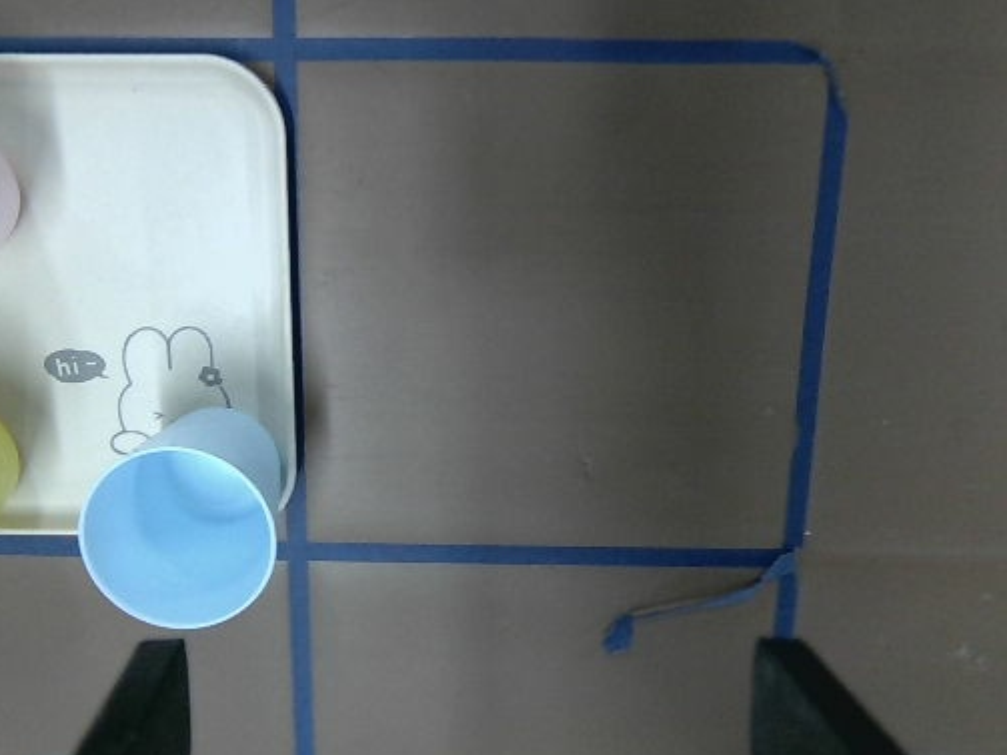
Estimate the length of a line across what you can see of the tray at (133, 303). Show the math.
Real size ≈ 22.3 cm
Opposite edges: (29, 55), (29, 531)
Apparent size = 531 - 55 = 476 px
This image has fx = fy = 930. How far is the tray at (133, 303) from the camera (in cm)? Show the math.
Distance = focal length · real size / apparent size = 930 · 22.3 / 476 = 43.6 cm
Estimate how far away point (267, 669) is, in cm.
46.8
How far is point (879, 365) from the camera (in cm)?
42.8
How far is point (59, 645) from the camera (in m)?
0.467
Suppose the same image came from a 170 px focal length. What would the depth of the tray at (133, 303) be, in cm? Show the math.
Distance = focal length · real size / apparent size = 170 · 22.3 / 476 = 8.0 cm
